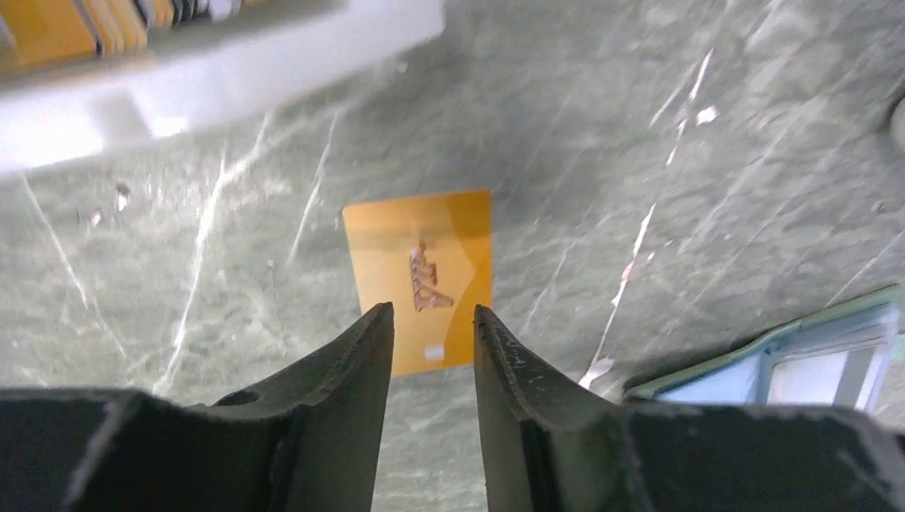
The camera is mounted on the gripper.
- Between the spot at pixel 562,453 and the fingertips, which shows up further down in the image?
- the spot at pixel 562,453
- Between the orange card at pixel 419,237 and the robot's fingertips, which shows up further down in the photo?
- the robot's fingertips
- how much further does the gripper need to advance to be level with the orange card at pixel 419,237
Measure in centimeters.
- 3.6 centimeters
